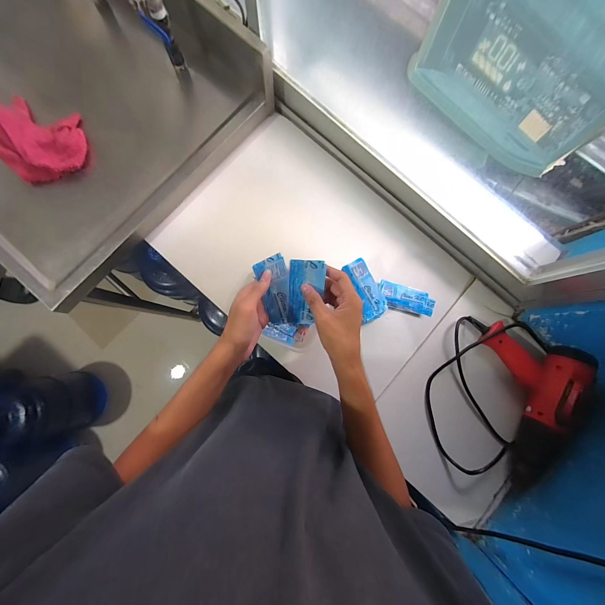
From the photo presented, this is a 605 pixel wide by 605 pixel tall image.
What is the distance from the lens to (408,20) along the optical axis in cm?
35.4

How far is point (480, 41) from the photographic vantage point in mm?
317

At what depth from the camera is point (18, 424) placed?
918mm

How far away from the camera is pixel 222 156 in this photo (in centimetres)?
59.0

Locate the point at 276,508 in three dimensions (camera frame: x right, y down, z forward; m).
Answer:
(-0.021, 0.170, 0.227)

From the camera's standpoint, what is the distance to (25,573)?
0.537 feet

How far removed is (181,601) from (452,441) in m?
0.530

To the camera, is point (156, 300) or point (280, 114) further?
point (156, 300)

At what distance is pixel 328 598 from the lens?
178 millimetres

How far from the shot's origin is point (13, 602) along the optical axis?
14.9 cm

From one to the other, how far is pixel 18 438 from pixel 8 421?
0.063 m

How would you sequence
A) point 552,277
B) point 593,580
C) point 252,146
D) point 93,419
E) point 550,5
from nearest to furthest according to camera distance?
point 550,5 → point 593,580 → point 552,277 → point 252,146 → point 93,419

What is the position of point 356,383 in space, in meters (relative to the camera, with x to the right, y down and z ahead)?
(0.069, 0.104, 0.357)

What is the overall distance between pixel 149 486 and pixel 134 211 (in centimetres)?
50.3

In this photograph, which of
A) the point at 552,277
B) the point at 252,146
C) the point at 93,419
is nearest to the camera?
the point at 552,277

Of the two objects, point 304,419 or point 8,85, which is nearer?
point 304,419

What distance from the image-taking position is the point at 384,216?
0.610 m

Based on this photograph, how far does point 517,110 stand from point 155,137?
0.624 m

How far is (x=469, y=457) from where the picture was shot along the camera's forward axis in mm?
521

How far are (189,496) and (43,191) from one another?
0.673 meters

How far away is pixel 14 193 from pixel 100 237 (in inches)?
7.99

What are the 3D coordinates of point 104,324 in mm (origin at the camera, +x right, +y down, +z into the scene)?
(-967, 109, 1347)

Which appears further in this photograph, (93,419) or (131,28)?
(93,419)
